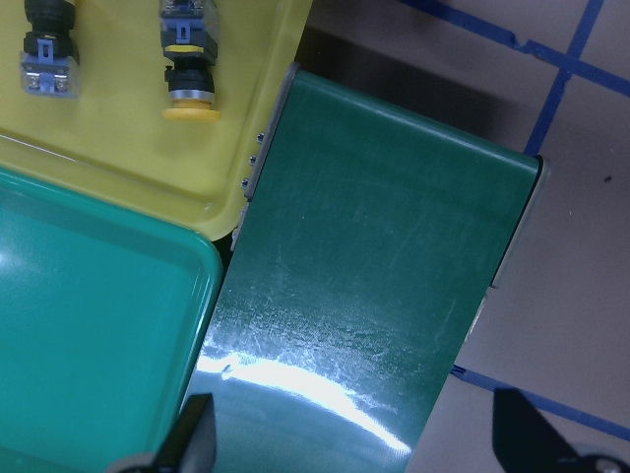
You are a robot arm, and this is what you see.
Operator: depth from camera for the spot at 279,422
Robot: 29.2 centimetres.
Operator: What distance separates the spot at 99,19 from the camera?
Robot: 31.4 centimetres.
Operator: I need to know which of the spot at 472,297 and the spot at 567,415 is farther from the camera.
Robot: The spot at 567,415.
Operator: How far do you reckon the spot at 287,358 is from the spot at 99,19?
Robot: 26.4 centimetres.
Operator: Which lies at a shorter distance from the camera: the spot at 323,256 or the spot at 373,89?
Robot: The spot at 323,256.
Operator: From this vantage point, how far off is the spot at 287,358?
Robot: 28.4 centimetres.
